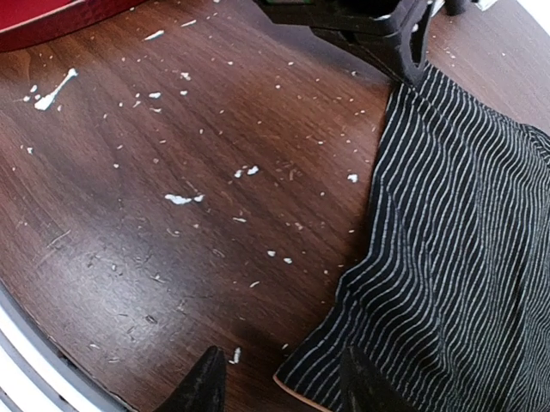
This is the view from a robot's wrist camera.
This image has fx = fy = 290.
Prompt: Give me the range from the camera to pixel (464,226).
A: 230 mm
B: 148 mm
Response: B

Prompt: Distance from camera to pixel (274,91): does it exceed 300 mm?
A: No
B: Yes
Response: A

Prompt: Identify whichever of pixel (167,118) and pixel (113,326) lies farther from the camera.
A: pixel (113,326)
B: pixel (167,118)
Response: B

Prompt: I want to know how far pixel (274,91) is from pixel (405,258).
A: 40 mm
B: 110 mm
C: 66 mm
D: 183 mm
Response: B

Prompt: depth from camera for pixel (264,307)
A: 121 mm
B: 59 mm
Response: A

Prompt: what depth is pixel (405,258) at
A: 317 mm
B: 206 mm
C: 134 mm
Response: C

